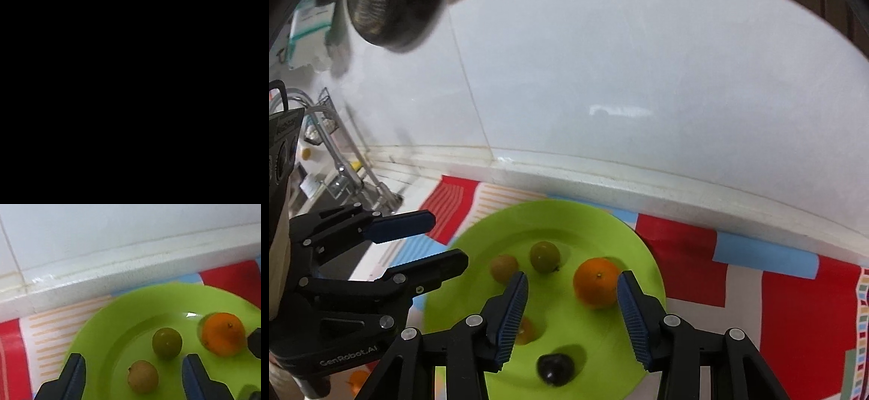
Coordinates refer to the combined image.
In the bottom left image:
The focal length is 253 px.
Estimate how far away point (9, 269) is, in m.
0.226
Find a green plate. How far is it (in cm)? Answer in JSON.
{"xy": [95, 345], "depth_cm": 22.4}
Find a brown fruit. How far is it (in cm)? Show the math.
Location: (143, 377)
Edges: (127, 377), (158, 377)
Size in the image = 158 - 127 = 31 px
True size: about 2.5 cm
Depth = focal length * true size / size in the image = 253 * 2.5 / 31 = 20.4 cm
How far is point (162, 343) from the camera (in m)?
0.213
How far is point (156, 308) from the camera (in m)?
0.254
